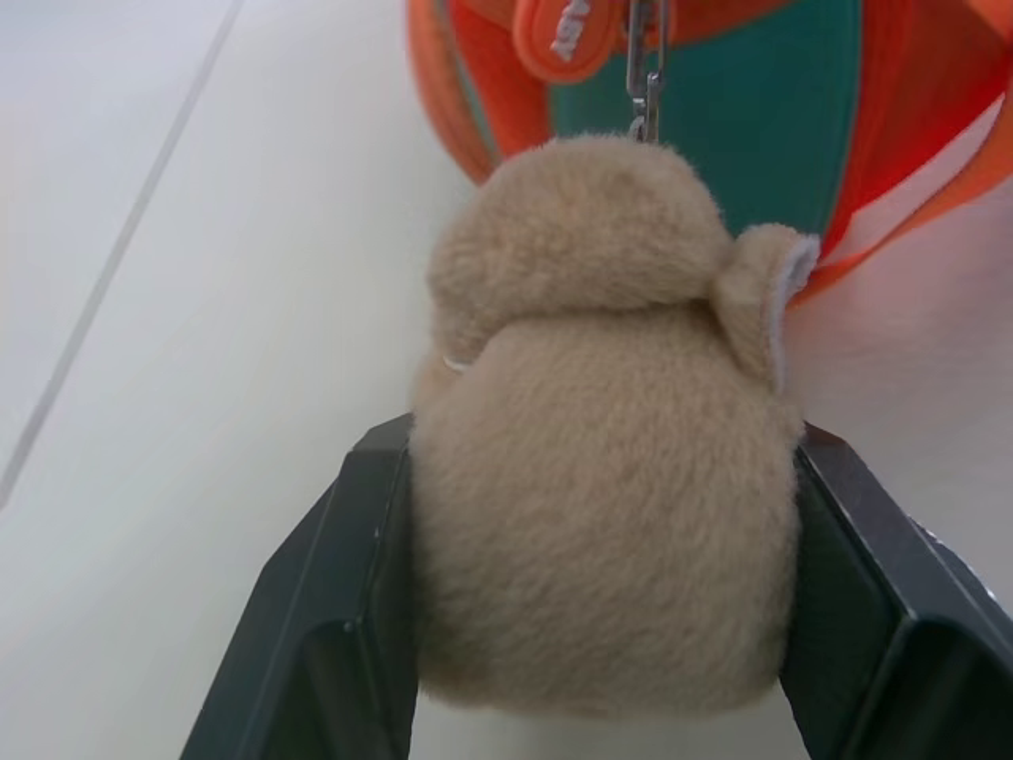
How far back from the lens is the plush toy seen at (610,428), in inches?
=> I'd estimate 2.7 in.
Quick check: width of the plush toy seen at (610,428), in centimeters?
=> Somewhere near 4.8 cm.
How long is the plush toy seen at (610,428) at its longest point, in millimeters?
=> My estimate is 69 mm.
